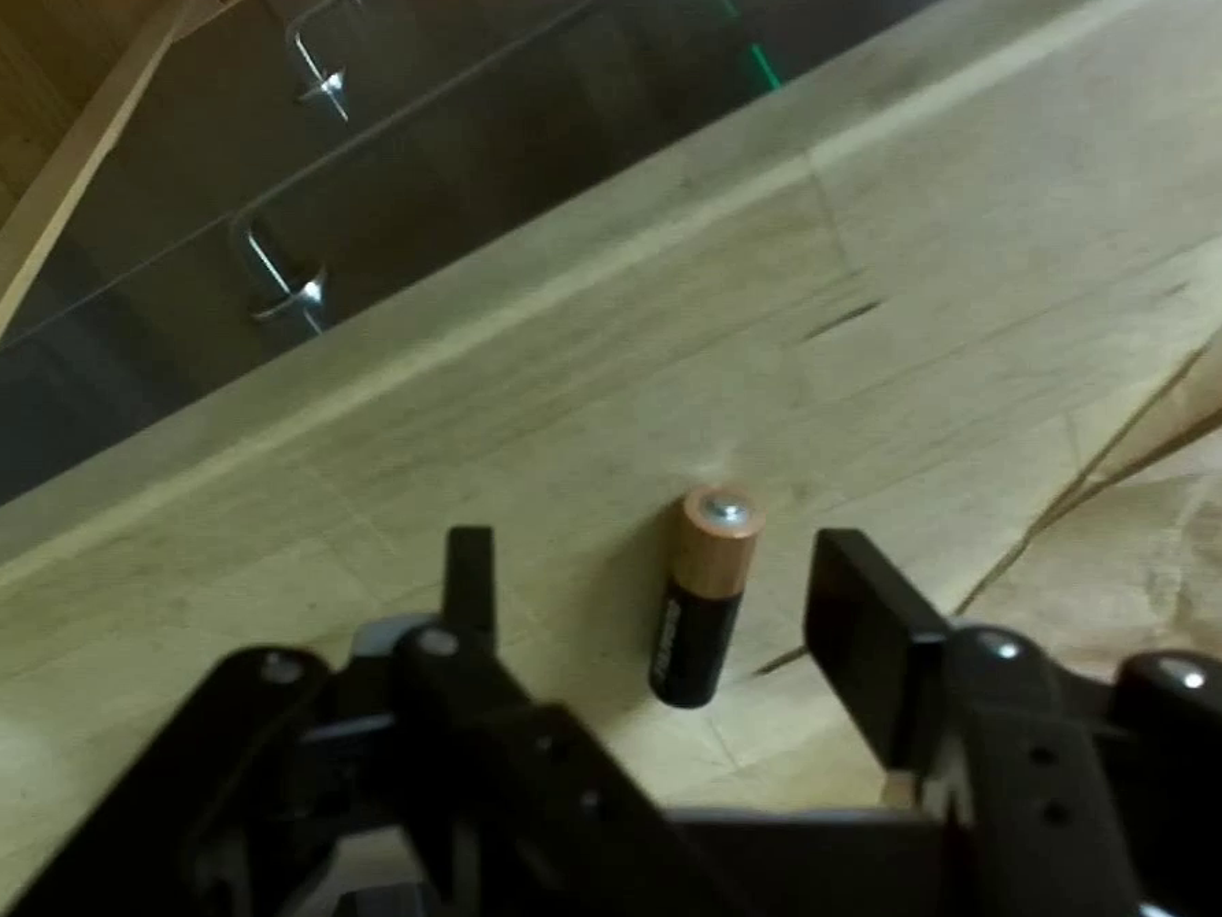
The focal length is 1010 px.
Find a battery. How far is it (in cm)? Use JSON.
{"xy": [717, 513], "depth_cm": 17.8}
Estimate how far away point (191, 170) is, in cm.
47.1
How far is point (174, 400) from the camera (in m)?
0.282
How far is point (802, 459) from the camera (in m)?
0.181
